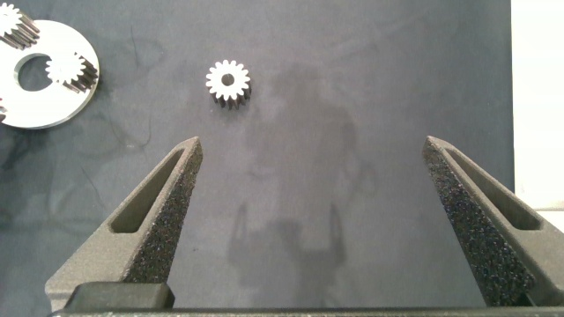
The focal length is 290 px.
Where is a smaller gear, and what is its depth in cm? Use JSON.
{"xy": [71, 71], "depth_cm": 31.7}
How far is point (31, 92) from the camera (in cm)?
33.8
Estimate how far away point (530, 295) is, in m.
0.07
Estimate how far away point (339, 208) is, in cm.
34.1
